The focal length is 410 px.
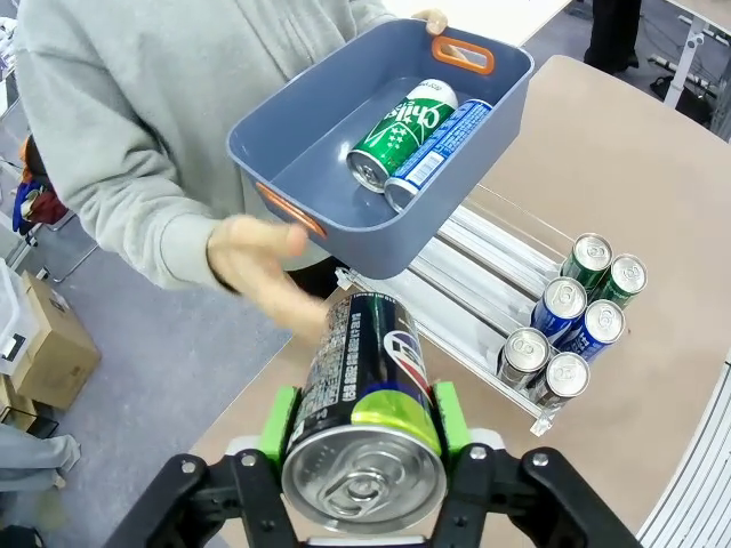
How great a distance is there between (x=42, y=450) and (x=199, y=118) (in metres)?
1.82

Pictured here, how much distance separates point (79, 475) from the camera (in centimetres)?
146.2

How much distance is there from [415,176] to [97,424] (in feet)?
6.44

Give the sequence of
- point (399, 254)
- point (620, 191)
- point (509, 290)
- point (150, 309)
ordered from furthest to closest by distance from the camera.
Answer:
1. point (150, 309)
2. point (620, 191)
3. point (509, 290)
4. point (399, 254)

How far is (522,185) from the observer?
2.184ft

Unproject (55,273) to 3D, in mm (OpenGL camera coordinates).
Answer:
(-1967, 23, -2069)

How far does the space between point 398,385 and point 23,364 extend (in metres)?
2.03

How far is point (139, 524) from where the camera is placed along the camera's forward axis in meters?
0.07

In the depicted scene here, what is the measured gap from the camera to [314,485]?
110 millimetres

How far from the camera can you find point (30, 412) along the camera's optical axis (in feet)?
4.76

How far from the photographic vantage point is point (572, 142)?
2.256 ft

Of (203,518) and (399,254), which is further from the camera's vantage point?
(399,254)

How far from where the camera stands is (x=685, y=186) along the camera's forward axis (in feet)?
1.98

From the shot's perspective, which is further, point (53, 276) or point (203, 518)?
point (53, 276)

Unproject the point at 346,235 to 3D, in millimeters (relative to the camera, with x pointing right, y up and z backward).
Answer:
(-16, 32, -314)

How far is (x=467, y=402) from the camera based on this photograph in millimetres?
536

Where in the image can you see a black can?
[363,365]
